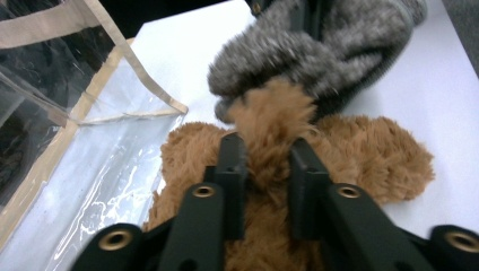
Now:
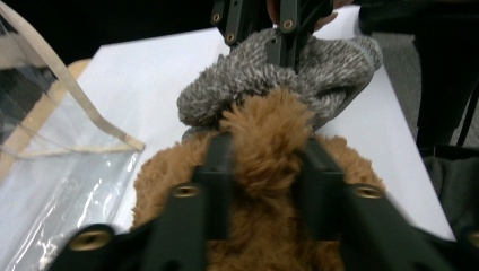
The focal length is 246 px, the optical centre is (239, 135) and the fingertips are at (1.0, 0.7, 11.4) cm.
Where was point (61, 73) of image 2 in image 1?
[117, 39]
